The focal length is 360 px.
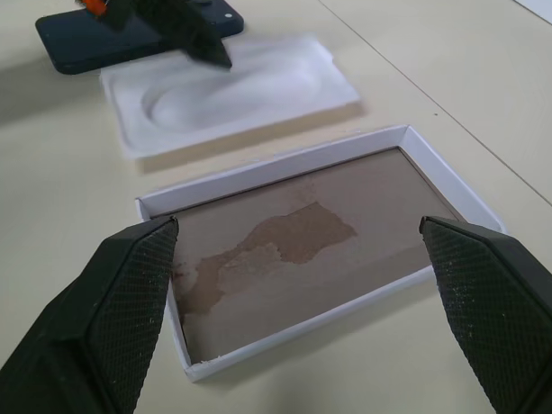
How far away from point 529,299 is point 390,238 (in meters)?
0.14

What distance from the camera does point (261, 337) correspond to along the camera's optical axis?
0.17 m

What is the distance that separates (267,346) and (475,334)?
10.2 centimetres

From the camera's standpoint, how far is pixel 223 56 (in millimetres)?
260

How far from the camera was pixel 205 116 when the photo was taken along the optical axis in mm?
255

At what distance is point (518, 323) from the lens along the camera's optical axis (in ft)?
0.21

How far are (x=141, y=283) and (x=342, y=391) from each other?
0.379ft

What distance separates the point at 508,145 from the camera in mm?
266

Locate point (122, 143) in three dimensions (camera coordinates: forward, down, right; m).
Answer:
(0.232, -0.042, -0.101)

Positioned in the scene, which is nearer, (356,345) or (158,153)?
(356,345)

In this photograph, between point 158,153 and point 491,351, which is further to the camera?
point 158,153

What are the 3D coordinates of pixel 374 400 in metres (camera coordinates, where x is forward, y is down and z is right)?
(0.151, 0.082, 0.042)

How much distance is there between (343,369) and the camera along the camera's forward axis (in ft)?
0.52

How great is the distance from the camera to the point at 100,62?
27.3 cm

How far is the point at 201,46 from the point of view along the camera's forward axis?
246 millimetres

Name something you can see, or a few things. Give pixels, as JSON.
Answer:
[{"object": "navy phone", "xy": [130, 34]}]

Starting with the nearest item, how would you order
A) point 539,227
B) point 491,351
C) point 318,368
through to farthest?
point 491,351, point 318,368, point 539,227

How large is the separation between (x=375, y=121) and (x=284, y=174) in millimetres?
93
